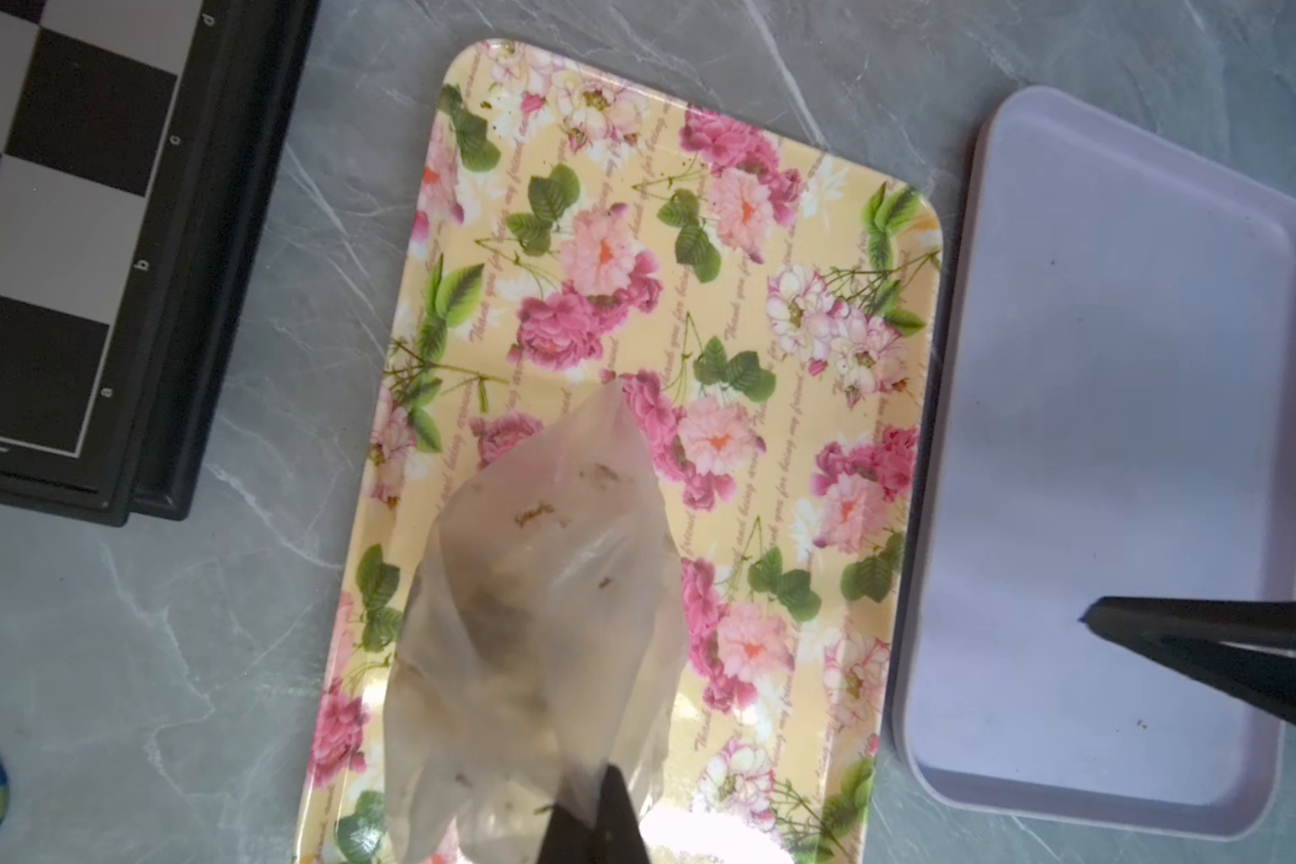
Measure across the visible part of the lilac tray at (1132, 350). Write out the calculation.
Physical size ≈ 31.1 cm
Edges: (1075, 820), (1160, 139)
Apparent size = √((1160 - 1075)² + (820 - 139)²) = 686 px
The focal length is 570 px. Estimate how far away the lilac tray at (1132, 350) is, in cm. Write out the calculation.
Depth = focal length · physical size / apparent size = 570 · 31.1 / 686 = 25.8 cm
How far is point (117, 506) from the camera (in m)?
0.158
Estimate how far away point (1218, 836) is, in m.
0.279
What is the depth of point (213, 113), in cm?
16.6
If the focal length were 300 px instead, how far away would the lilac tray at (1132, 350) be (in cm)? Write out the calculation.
Depth = focal length · physical size / apparent size = 300 · 31.1 / 686 = 13.6 cm
